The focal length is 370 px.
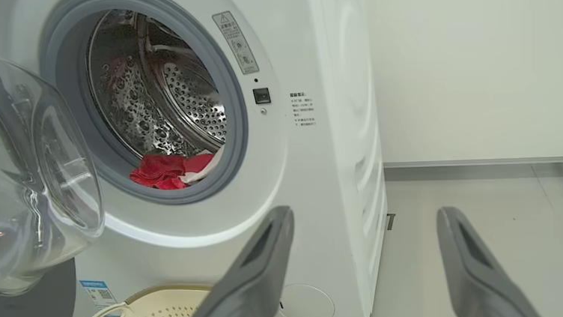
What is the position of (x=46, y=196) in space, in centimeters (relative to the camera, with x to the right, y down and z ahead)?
(-25.1, 4.4, 44.9)

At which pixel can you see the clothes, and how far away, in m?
[167,170], 0.677 m

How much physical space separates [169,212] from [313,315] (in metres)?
0.306

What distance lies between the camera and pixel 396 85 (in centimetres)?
100.7

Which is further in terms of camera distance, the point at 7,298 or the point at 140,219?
the point at 140,219

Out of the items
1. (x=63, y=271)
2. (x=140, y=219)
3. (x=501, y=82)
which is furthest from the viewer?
(x=501, y=82)

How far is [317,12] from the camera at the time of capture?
0.457 metres

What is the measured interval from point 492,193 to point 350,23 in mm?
676

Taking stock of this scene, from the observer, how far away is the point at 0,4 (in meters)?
0.587

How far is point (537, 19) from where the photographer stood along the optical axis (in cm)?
83.5

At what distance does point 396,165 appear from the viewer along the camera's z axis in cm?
110.2

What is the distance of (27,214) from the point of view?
0.424m

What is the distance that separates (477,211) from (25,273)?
0.927m

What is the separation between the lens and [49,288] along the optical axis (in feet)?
1.566

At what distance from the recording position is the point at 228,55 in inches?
20.36

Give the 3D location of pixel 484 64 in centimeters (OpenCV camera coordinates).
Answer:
(51.5, -24.4, 91.3)

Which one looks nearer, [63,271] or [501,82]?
[63,271]

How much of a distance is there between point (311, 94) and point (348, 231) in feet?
0.689
